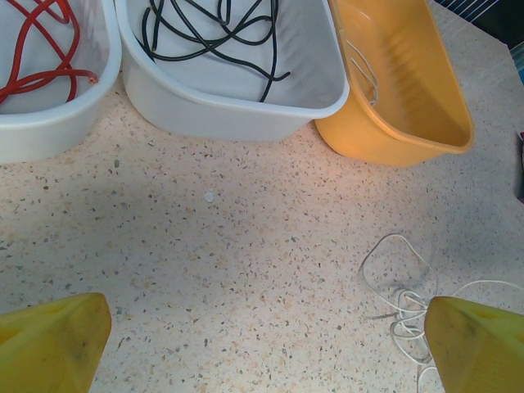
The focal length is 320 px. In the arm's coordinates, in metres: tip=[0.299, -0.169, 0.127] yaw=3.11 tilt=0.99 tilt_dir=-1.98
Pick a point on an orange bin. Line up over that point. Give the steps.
Orange bin: pixel (419, 120)
Where the gripper would land: (170, 324)
Offset right in the picture ≈ 0.240 m
Offset up in the picture ≈ 0.217 m
Picture right, in the arm's axes = (cos(yaw), sin(yaw)) = (cos(3.11), sin(3.11)) = (-1.000, 0.032)
Picture up, in the arm's axes = (-sin(yaw), cos(yaw)) = (-0.032, -1.000)
Move = offset right × picture right + offset up × picture up = 0.240 × (-1.000, 0.032) + 0.217 × (-0.032, -1.000) = (-0.247, -0.209) m
New position = tip + move = (0.299, -0.169) + (-0.247, -0.209) = (0.052, -0.378) m
Distance to move = √((-0.247)² + (-0.209)²) = 0.324 m
Lined up to begin with (within 0.02 m)? 0.324 ≥ 0.02, so no
